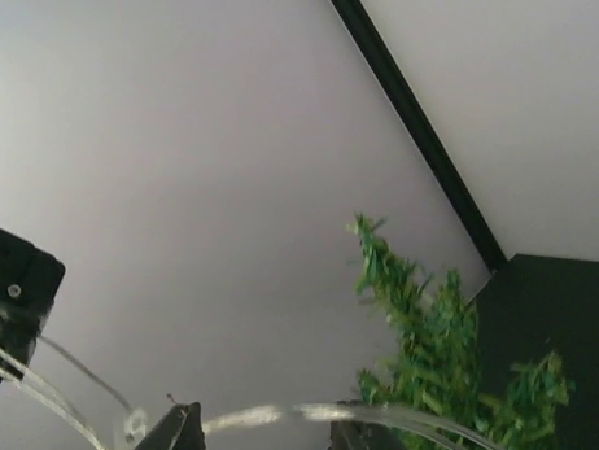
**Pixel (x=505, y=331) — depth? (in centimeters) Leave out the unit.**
83.7

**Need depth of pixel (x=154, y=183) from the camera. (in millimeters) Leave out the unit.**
756

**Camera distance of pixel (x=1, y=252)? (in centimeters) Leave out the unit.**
27.0

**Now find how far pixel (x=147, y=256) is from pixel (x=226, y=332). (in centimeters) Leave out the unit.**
17.9

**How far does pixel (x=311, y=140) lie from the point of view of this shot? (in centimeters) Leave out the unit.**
87.0

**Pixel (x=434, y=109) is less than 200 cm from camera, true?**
yes

